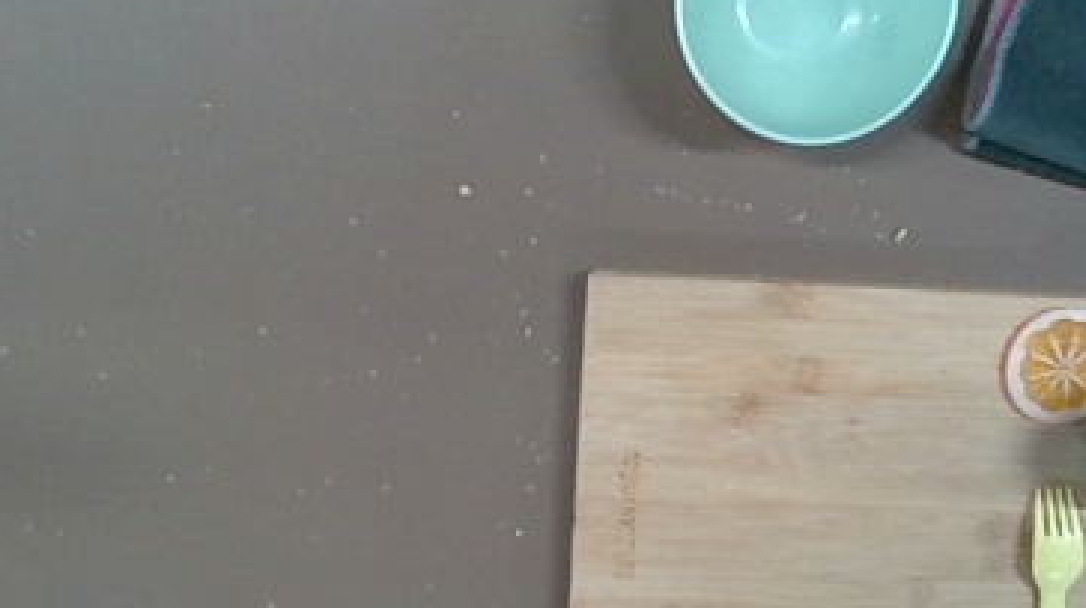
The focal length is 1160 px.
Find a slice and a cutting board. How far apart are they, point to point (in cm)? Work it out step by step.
Slice: pixel (1063, 353), depth ≈ 55.4 cm
Cutting board: pixel (813, 466), depth ≈ 57.0 cm
Offset in the image plane ≈ 13.0 cm
Depth offset = 57.0 - 55.4 = 1.6 cm
Straight-line distance = sqrt(offset in the image plane^2 + depth offset^2) = sqrt(13.0^2 + 1.6^2) = 13.1 cm
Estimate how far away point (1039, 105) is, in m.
0.525
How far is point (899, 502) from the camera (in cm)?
57.4
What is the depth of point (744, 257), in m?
0.561
